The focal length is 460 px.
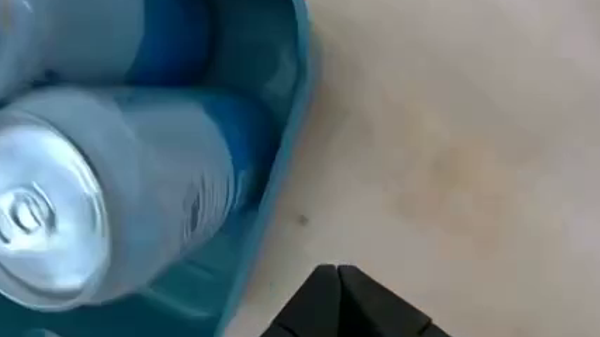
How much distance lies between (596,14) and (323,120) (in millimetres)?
116

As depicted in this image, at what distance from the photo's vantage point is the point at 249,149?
178 mm

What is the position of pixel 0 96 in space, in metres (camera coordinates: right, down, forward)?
(-0.083, -0.020, 0.126)

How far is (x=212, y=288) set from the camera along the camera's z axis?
0.813ft

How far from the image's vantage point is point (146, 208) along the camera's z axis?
0.405 feet

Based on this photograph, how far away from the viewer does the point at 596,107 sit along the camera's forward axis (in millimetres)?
186

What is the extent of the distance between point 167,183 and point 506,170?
0.476 ft

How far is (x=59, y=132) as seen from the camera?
0.373 feet

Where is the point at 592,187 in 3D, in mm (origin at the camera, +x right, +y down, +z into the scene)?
(122, 8, 191)

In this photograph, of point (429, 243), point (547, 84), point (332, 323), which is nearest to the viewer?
point (332, 323)

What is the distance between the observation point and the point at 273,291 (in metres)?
0.242

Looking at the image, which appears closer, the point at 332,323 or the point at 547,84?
the point at 332,323

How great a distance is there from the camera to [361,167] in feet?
0.713

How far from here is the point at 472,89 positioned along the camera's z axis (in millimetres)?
198

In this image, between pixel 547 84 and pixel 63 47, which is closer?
pixel 63 47

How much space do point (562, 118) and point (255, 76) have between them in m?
0.133

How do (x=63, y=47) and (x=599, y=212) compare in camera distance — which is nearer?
(x=63, y=47)

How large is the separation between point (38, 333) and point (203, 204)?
14.6 centimetres

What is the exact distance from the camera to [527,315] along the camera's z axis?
0.207 metres

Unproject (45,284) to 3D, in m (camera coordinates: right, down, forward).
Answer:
(-0.072, 0.033, 0.125)

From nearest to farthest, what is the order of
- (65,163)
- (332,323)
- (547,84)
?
(332,323) → (65,163) → (547,84)

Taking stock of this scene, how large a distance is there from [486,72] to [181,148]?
0.432ft

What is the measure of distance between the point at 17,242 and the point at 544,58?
0.656 ft
